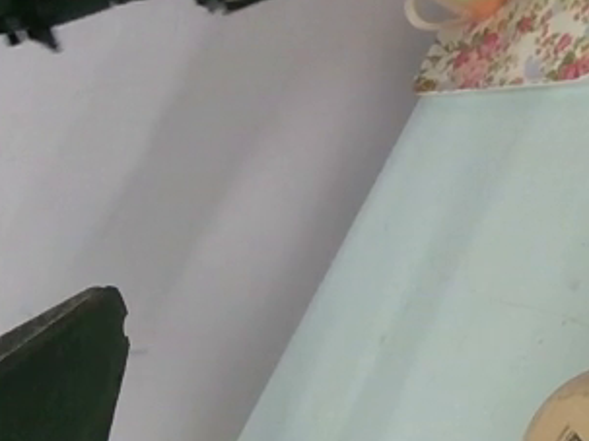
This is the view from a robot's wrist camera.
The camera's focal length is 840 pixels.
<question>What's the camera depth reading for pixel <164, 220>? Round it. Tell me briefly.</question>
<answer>About 0.85 m from the camera.</answer>
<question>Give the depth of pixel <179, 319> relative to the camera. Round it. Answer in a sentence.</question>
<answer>I'd estimate 0.87 m.</answer>
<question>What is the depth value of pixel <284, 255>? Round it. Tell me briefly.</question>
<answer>Roughly 0.89 m from the viewpoint.</answer>
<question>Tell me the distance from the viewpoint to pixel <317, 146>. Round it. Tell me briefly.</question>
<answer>Close to 0.88 m.</answer>
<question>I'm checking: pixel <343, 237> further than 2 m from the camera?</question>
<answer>no</answer>
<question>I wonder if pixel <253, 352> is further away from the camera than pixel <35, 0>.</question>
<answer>yes</answer>
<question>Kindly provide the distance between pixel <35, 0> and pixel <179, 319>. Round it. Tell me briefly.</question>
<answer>Around 0.42 m.</answer>
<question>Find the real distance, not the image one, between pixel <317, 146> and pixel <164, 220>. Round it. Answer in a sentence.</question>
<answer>I'd say 0.18 m.</answer>
